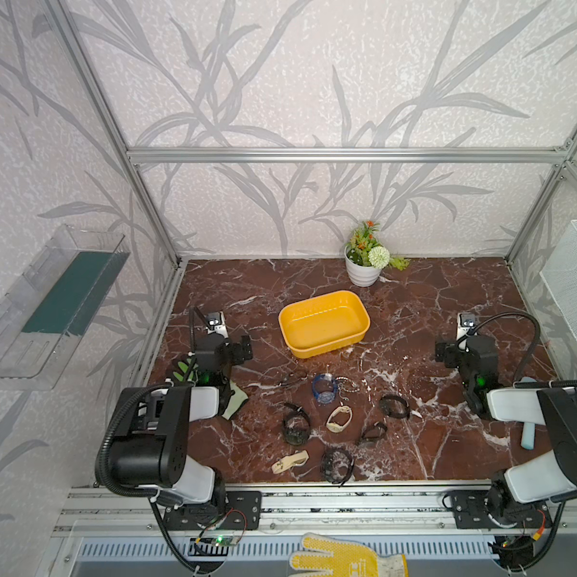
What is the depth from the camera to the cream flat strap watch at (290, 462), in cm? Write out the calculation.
Edge pixels: (271, 470), (309, 454)
True size ≈ 8.8 cm
Apparent size = √((309 − 271)² + (470 − 454)²) = 41 px
Focal length ≈ 350 px
Distance from the camera = focal length × true size / apparent size = 350 × 8.8 / 41 = 75.1 cm
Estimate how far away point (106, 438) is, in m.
0.430
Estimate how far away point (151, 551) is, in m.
0.708
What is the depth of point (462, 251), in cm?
127.1
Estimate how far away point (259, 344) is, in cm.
102.3
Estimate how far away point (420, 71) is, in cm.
82.6
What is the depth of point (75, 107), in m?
0.801
